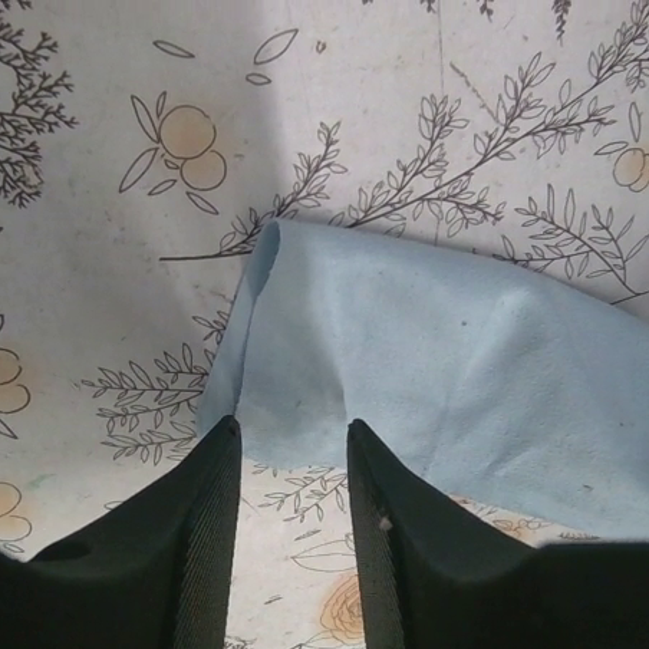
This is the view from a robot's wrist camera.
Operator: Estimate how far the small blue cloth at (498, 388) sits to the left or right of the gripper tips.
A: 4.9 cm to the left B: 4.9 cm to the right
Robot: B
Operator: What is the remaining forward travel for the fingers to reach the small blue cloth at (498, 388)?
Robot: 0.8 cm
